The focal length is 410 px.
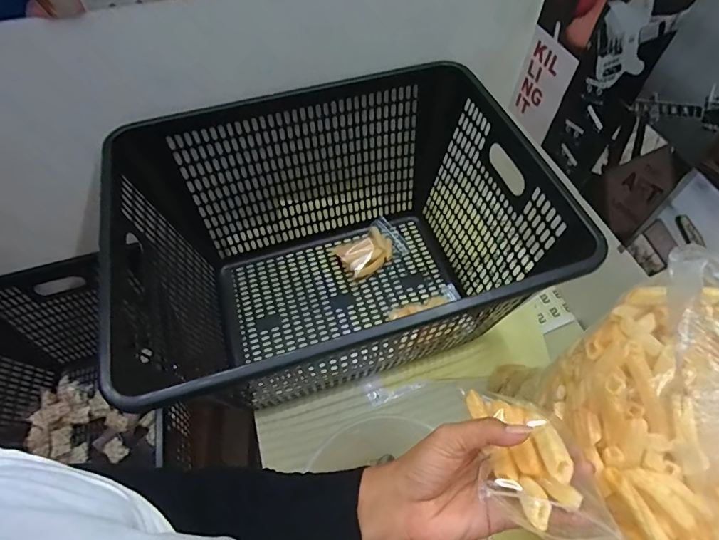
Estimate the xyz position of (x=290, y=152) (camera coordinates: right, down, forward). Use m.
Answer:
(-0.121, -0.207, 0.725)

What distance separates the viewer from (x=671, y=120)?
0.505 metres

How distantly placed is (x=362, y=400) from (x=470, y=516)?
41.2 cm

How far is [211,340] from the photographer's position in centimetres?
68.3

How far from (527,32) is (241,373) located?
704 millimetres

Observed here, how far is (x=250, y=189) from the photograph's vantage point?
2.471 feet

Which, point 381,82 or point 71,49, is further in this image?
point 381,82

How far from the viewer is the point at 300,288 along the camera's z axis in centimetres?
81.5

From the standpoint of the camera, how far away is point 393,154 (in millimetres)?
792

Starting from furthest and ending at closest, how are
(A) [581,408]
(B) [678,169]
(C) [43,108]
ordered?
1. (C) [43,108]
2. (B) [678,169]
3. (A) [581,408]

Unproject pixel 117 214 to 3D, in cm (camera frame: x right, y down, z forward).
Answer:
(-31.9, -7.3, 54.2)

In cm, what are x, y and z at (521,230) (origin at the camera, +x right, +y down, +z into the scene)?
(24.2, -5.9, 61.3)

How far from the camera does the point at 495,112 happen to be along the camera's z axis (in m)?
0.612

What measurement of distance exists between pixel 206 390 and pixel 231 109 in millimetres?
436

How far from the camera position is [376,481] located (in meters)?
0.324

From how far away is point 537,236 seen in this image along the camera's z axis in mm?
578

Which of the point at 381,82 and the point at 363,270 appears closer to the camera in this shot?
the point at 381,82

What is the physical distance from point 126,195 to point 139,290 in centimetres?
13.2

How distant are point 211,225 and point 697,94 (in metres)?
0.737

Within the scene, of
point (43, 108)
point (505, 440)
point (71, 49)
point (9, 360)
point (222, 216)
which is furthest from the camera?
point (9, 360)

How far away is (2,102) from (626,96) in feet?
2.715

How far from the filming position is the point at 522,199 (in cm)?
59.5

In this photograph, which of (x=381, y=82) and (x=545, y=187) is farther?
(x=381, y=82)
